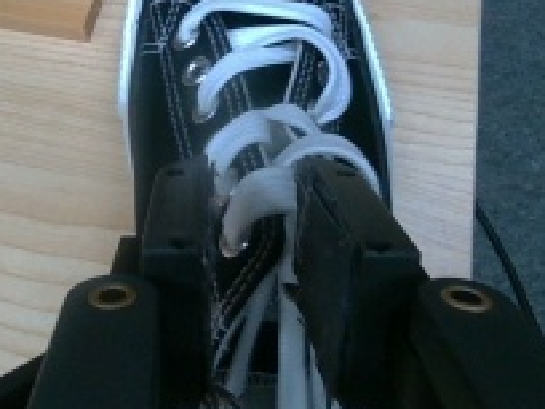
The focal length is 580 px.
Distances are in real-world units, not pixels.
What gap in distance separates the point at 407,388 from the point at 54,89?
0.187m

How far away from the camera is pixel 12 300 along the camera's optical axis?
188 millimetres

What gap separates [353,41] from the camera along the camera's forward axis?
0.614 ft

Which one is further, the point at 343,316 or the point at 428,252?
the point at 428,252

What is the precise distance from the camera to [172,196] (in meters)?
0.090

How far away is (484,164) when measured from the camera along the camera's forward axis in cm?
92.9

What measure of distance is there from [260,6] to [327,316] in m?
0.118

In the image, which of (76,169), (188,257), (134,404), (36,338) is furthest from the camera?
(76,169)

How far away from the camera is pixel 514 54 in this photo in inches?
39.63

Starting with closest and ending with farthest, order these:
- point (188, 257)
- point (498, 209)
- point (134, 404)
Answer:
1. point (134, 404)
2. point (188, 257)
3. point (498, 209)

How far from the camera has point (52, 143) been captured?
21.1 cm

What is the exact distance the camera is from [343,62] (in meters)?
0.171

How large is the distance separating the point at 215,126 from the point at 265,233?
0.055 m

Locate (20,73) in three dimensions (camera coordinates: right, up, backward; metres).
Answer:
(-0.101, 0.053, -0.220)

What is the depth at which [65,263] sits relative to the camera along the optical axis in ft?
0.639

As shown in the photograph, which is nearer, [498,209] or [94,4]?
[94,4]

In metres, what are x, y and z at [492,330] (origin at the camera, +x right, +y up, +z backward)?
(0.025, -0.014, -0.070)

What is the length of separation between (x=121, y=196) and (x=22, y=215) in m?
0.036

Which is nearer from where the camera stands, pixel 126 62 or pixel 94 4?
pixel 126 62

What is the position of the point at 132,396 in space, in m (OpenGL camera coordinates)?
(-0.014, -0.019, -0.056)

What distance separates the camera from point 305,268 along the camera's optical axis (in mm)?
96

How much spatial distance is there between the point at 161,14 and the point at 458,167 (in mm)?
121

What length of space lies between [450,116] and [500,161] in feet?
2.475
